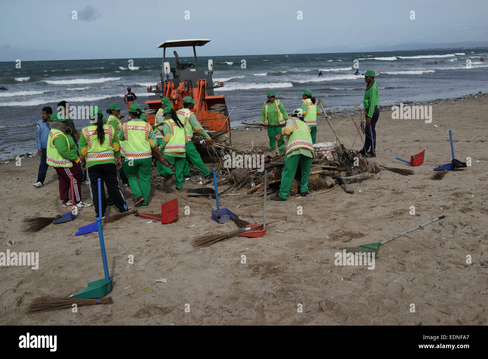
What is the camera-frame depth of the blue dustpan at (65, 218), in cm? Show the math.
Edge pixels: (52, 223), (74, 215)
True size across the line of sight ≈ 37.7 cm
Size in the image = √((74 − 52)² + (223 − 215)²) = 23 px
Focal length ≈ 360 px
Distance = focal length × true size ÷ size in the image = 360 × 37.7 ÷ 23 = 590.1 cm
